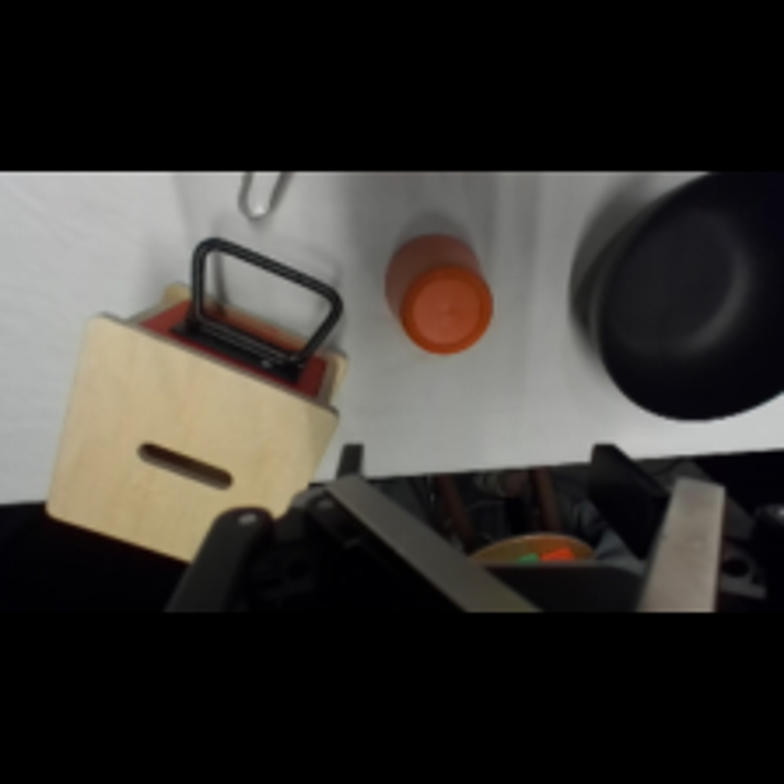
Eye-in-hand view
Would you say the orange cup is wider than 40 millimetres? Reply YES or NO.
=> YES
